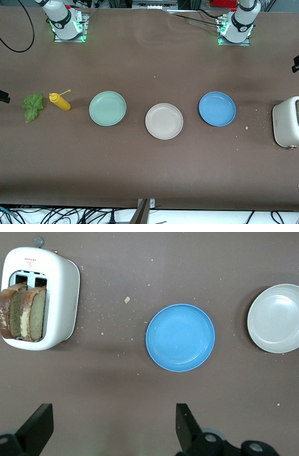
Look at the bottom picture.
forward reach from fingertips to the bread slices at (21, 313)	22 centimetres
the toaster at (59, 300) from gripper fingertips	34 centimetres
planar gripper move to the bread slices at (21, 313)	left by 18 centimetres and up by 7 centimetres
